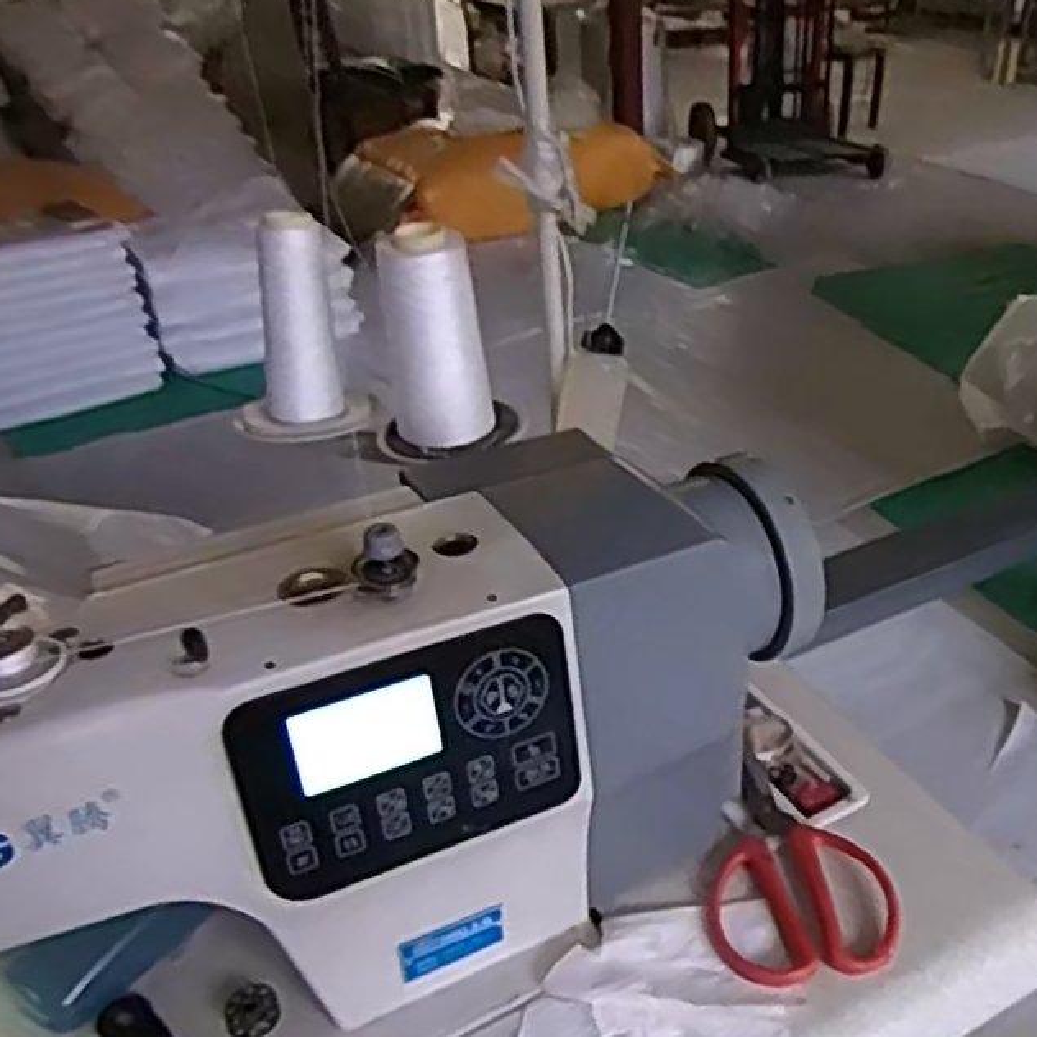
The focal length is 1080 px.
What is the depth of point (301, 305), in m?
0.890
